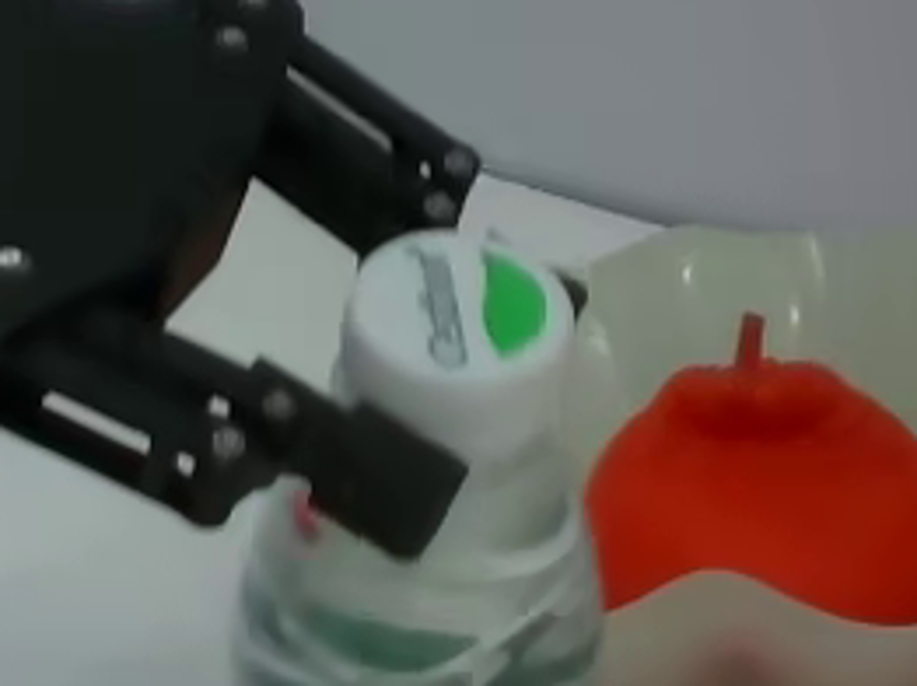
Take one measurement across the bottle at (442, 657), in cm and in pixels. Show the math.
Physical size ≈ 5.8 cm
Edge pixels: (237, 620), (588, 684)
Size in the image = √((588 - 237)² + (684 - 620)²) = 357 px
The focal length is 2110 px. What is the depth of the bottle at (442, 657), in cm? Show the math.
Distance = focal length × physical size / size in the image = 2110 × 5.8 / 357 = 34.3 cm
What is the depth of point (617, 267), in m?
0.614
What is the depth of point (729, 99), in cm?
74.7
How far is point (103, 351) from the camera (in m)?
0.292
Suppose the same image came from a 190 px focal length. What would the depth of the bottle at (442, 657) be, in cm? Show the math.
Distance = focal length × physical size / size in the image = 190 × 5.8 / 357 = 3.1 cm
